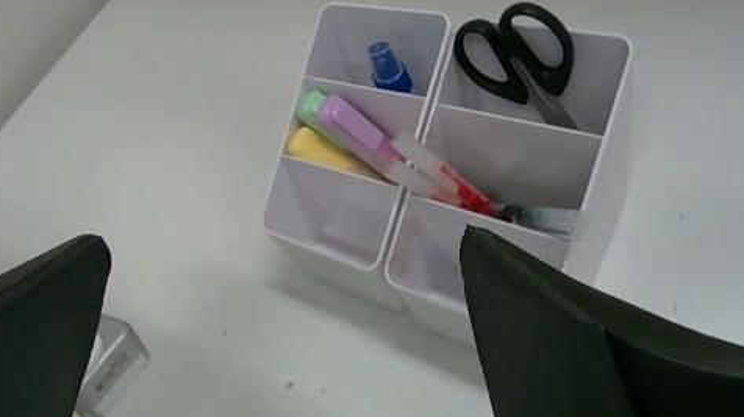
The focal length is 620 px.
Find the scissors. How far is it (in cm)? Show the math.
Location: (536, 83)
Endpoints: (465, 23), (570, 78)
Apparent span = √((570 - 465)² + (78 - 23)²) = 119 px
Actual span ≈ 6.4 cm
Distance from the camera = focal length × actual span / apparent span = 620 × 6.4 / 119 = 33.3 cm
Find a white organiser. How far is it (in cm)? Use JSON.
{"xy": [330, 216], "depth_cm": 44.6}
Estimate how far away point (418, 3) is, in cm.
57.8
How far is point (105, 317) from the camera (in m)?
0.284
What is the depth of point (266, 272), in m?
0.474
